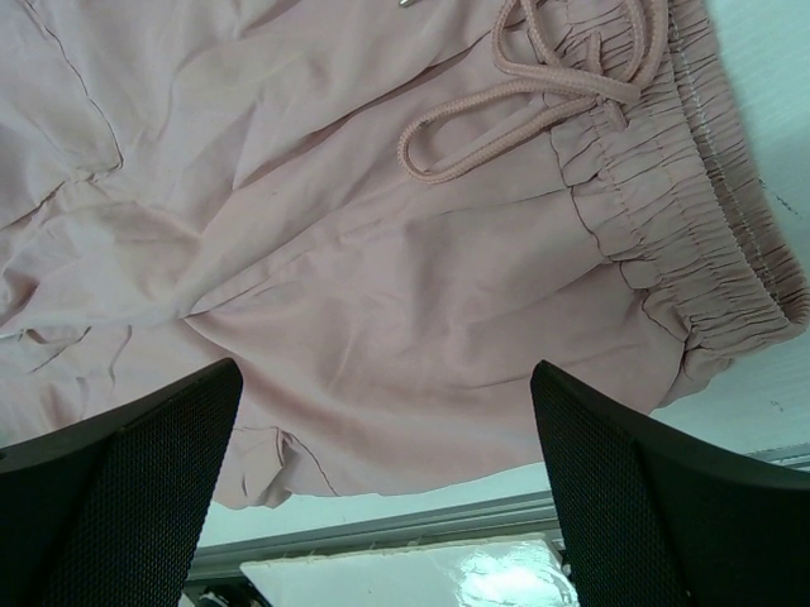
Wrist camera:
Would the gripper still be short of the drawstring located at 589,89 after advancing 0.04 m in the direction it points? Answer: Yes.
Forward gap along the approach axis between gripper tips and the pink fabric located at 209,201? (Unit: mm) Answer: 159 mm.
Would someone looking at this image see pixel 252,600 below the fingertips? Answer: Yes.
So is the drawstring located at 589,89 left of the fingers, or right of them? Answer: Right.
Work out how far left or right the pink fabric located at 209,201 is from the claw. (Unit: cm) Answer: Left: 11.4 cm.
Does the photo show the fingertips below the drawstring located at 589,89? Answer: Yes.
